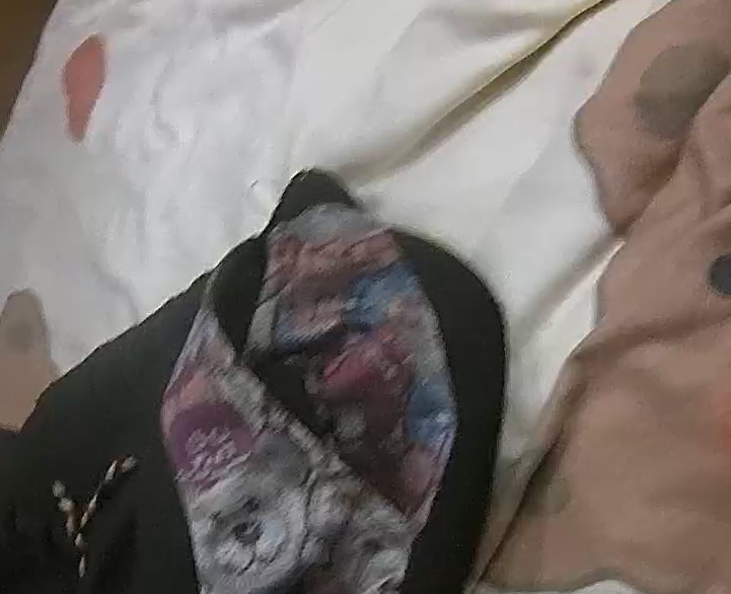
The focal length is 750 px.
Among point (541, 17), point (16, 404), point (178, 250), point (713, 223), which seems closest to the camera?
point (713, 223)

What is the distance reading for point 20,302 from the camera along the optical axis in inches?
17.14

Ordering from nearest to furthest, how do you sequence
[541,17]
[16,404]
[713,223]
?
[713,223] → [541,17] → [16,404]

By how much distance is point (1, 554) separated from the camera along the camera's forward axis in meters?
0.328

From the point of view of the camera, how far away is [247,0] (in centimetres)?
34.5

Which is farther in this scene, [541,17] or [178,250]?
[178,250]

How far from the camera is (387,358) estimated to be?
0.685 feet

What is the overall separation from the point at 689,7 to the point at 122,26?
0.338m

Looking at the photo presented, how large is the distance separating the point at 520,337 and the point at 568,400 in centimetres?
2.3

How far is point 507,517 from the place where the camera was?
0.639 ft

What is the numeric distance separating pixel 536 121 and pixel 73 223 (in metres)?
0.282

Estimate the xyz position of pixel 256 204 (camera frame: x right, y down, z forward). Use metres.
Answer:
(-0.044, -0.038, 0.303)

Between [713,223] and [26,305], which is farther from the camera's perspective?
[26,305]

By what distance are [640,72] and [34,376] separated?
0.355 metres

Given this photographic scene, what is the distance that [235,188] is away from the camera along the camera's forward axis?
31.7cm

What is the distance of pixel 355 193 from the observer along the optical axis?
0.265 m

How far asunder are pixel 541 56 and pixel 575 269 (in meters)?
0.080

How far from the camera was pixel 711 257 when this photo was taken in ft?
0.584

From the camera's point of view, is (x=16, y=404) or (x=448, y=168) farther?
(x=16, y=404)

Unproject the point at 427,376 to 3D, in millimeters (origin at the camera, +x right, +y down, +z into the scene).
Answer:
(17, 21, 203)

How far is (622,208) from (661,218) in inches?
0.47

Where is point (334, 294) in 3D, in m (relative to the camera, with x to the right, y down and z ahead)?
(-0.009, -0.001, 0.219)

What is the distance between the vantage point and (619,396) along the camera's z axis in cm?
18.6
